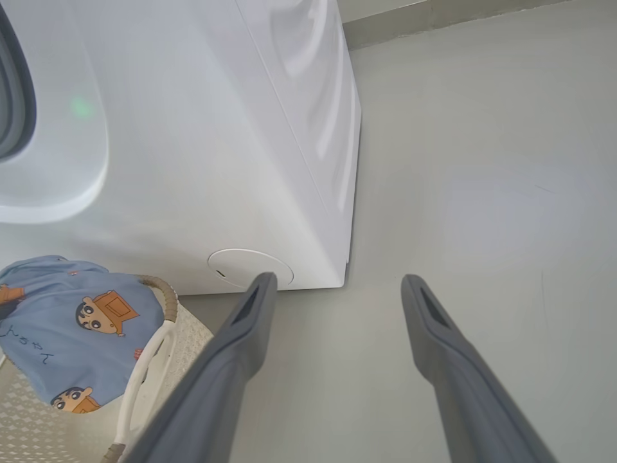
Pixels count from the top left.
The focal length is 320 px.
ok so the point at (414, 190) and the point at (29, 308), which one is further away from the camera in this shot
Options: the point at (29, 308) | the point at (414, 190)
the point at (414, 190)
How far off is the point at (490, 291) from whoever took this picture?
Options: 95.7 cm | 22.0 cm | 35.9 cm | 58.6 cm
35.9 cm
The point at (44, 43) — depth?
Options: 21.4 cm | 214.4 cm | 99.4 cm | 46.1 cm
21.4 cm
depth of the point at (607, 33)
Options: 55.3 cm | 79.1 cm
55.3 cm
